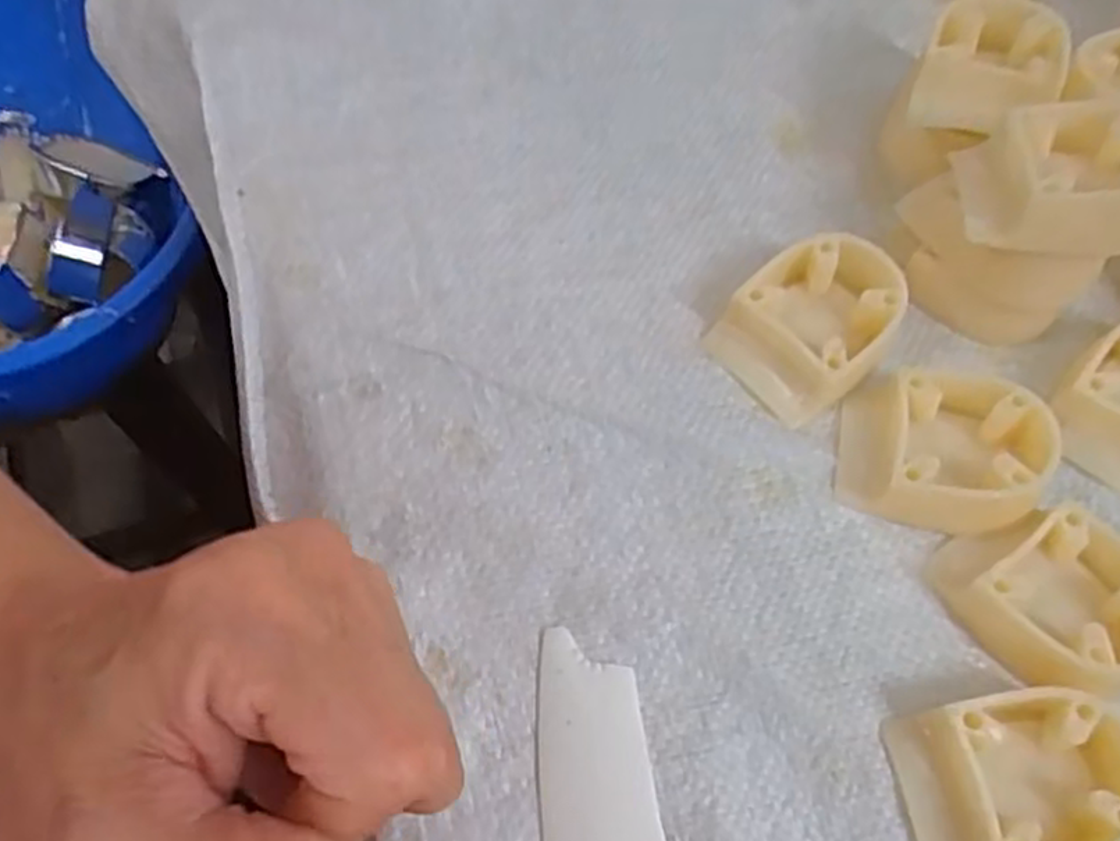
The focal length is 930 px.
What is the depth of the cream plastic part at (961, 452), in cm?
29.0
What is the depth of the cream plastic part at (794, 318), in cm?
30.7
